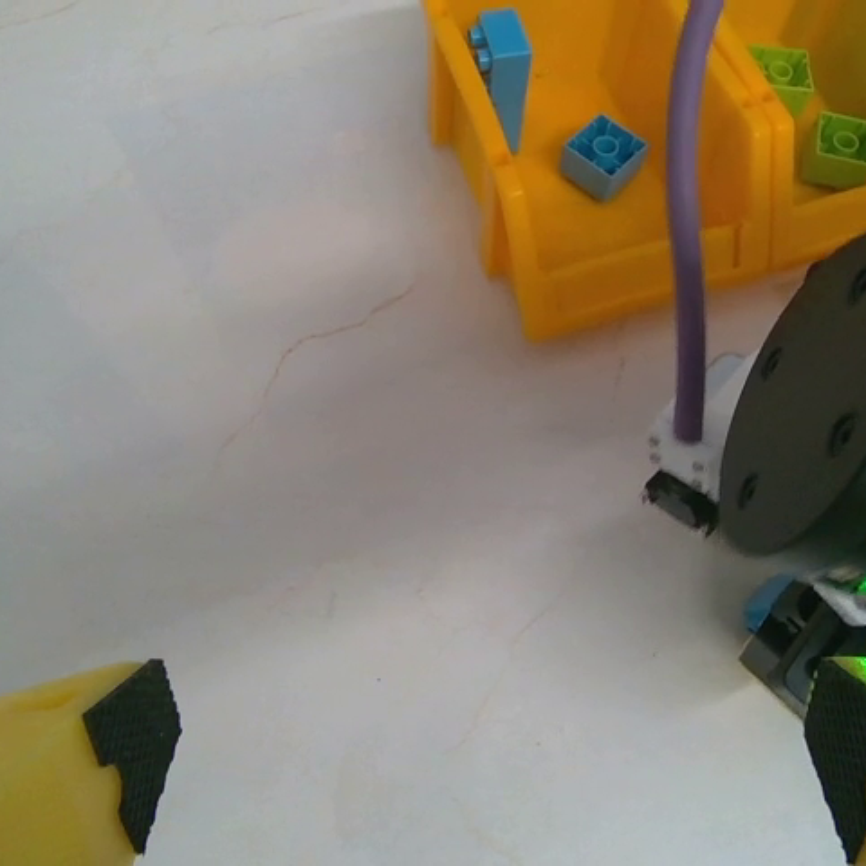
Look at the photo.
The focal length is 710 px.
Question: Going sideways, which direction moves the gripper toward the small lime green brick at [841, 157]: right or left?
Answer: right

Question: Compared to the small lime green brick at [841, 157], is the blue brick at [601, 161] more to the left or to the right in this photo?
Answer: left

Question: Which vertical direction in the image takes the gripper toward the blue brick at [601, 161], down or up?
Answer: up

Question: If the gripper were moved 80 centimeters forward, would its fingertips pass beyond the small lime green brick at [841, 157]? Write 1 for yes and 0 for no.
Answer: 1

